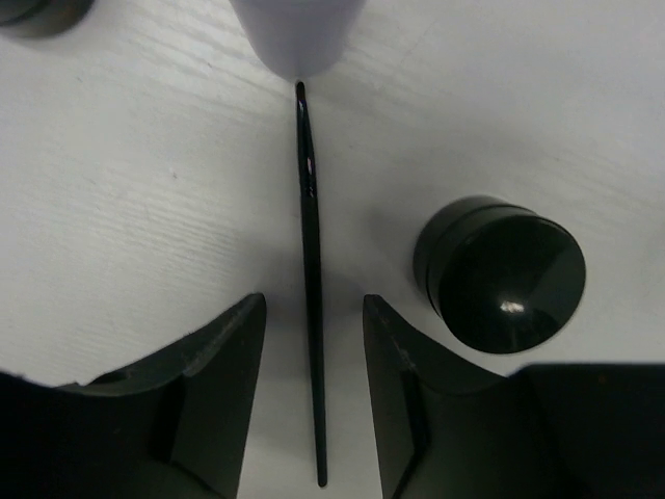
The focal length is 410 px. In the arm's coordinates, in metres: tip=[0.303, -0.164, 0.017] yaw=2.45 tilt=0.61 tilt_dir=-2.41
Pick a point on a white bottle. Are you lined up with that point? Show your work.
White bottle: at (281, 41)
Spot straight below the gripper: (313, 302)
Offset right in the picture ≈ -0.009 m
Offset up in the picture ≈ 0.080 m
Picture right, in the arm's axes = (cos(yaw), sin(yaw)) = (cos(2.45), sin(2.45)) = (-0.770, 0.638)
Picture up, in the arm's axes = (-sin(yaw), cos(yaw)) = (-0.638, -0.770)
Move = offset right × picture right + offset up × picture up = -0.009 × (-0.770, 0.638) + 0.080 × (-0.638, -0.770) = (-0.044, -0.067) m
Target = tip + move = (0.303, -0.164) + (-0.044, -0.067) = (0.259, -0.231) m
Length of the move = √((-0.044)² + (-0.067)²) = 0.080 m
Lined up (within 0.02 m)? 0.080 ≥ 0.02, so no
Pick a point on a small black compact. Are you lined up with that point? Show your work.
Small black compact: at (500, 269)
Spot straight below the gripper: (313, 302)
Offset right in the picture ≈ 0.052 m
Offset up in the picture ≈ 0.022 m
Picture right, in the arm's axes = (cos(yaw), sin(yaw)) = (cos(2.45), sin(2.45)) = (-0.770, 0.638)
Picture up, in the arm's axes = (-sin(yaw), cos(yaw)) = (-0.638, -0.770)
Move = offset right × picture right + offset up × picture up = 0.052 × (-0.770, 0.638) + 0.022 × (-0.638, -0.770) = (-0.054, 0.016) m
Target = tip + move = (0.303, -0.164) + (-0.054, 0.016) = (0.249, -0.148) m
Length of the move = √((-0.054)² + 0.016²) = 0.056 m
Lined up (within 0.02 m)? 0.056 ≥ 0.02, so no
